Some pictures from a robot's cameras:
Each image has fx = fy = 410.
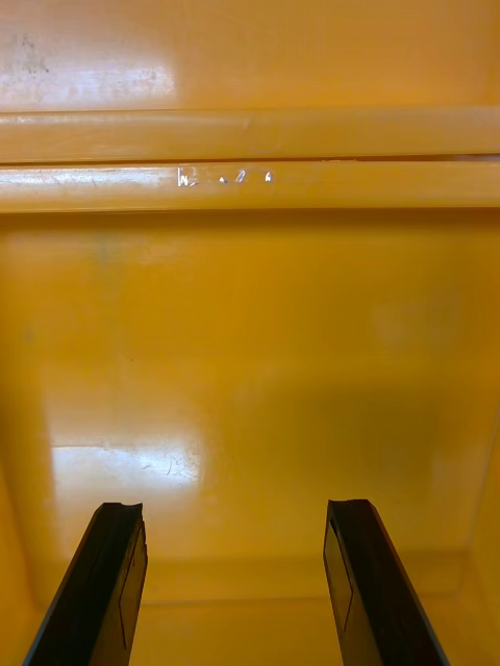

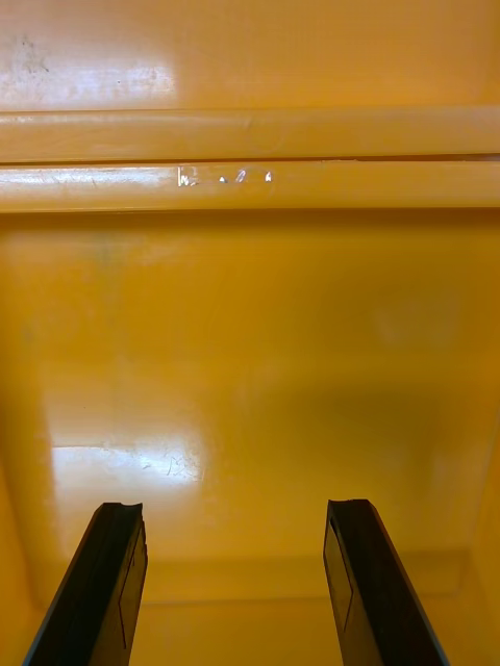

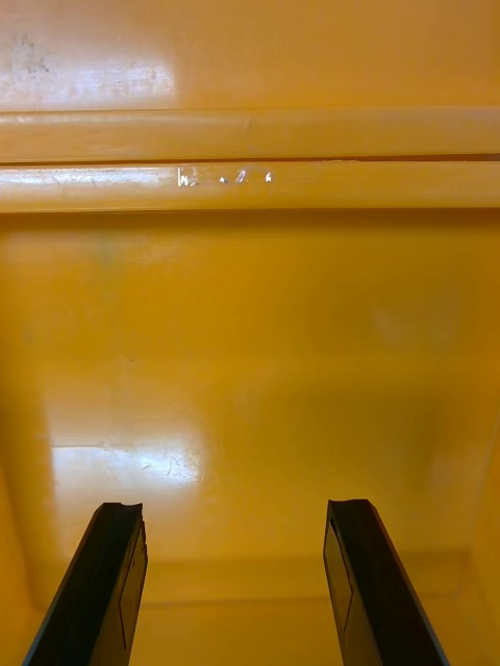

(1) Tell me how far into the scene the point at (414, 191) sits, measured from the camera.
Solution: Roughly 13.9 cm.
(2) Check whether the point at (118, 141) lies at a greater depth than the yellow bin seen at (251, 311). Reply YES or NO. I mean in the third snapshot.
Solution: NO
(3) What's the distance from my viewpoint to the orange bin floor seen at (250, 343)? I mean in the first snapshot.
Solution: 22.4 cm or so.
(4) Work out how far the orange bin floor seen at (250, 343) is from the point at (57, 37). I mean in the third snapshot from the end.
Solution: Around 16.8 cm.
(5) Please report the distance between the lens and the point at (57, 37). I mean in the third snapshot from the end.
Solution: 17.8 cm from the camera.
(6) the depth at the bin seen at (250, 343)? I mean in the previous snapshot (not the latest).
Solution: Somewhere near 22.4 cm.
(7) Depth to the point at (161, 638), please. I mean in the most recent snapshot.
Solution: 27.0 cm.
